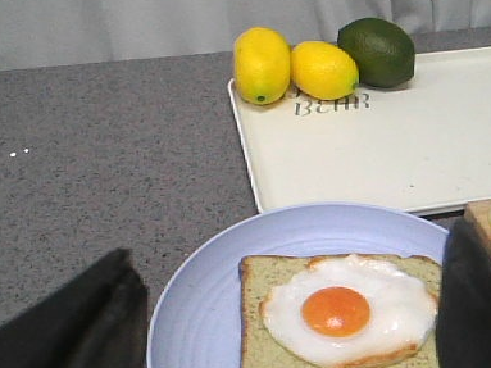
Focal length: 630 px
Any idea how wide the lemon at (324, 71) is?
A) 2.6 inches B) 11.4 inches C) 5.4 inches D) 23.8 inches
A)
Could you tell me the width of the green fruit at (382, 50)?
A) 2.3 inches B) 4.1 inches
A)
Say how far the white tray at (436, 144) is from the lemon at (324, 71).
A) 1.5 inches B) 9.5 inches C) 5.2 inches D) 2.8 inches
C)
